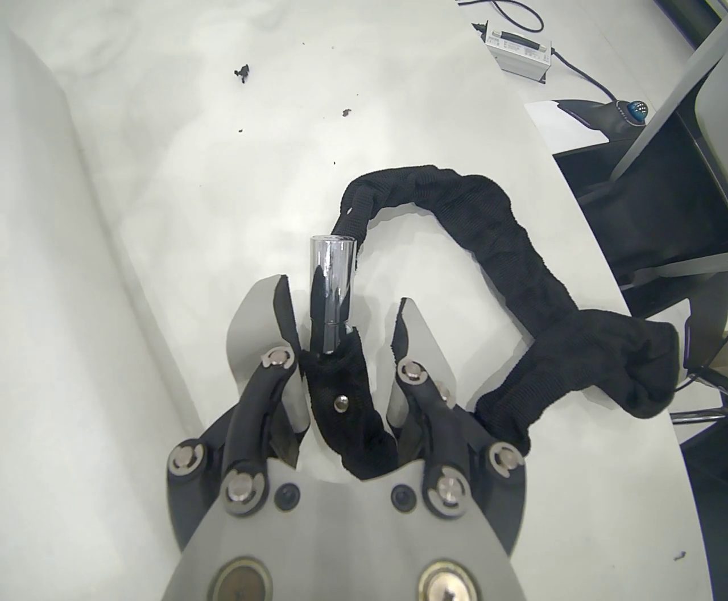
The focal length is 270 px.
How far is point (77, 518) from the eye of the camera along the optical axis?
0.330 feet

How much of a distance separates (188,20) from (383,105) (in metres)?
0.160

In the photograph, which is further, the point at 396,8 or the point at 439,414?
the point at 396,8

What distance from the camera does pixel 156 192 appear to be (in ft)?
0.505

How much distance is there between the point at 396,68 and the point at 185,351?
23.0 cm

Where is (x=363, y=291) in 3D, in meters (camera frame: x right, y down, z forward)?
(0.009, -0.008, 0.152)

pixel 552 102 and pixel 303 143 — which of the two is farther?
pixel 552 102

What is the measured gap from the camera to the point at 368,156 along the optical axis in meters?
0.169

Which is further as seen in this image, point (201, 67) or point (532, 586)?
point (201, 67)

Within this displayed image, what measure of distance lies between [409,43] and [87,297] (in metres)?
0.269

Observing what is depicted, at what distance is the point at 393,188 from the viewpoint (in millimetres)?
139

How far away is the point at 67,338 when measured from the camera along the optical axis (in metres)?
0.119

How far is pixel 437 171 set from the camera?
0.142 m

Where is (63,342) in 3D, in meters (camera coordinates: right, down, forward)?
(-0.132, 0.017, 0.117)

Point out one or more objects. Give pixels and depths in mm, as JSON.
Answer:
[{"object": "sleeve", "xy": [512, 261], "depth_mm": 145}]

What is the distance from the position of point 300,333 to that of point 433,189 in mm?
105

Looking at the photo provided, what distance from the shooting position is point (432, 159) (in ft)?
0.565

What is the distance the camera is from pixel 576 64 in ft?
3.193
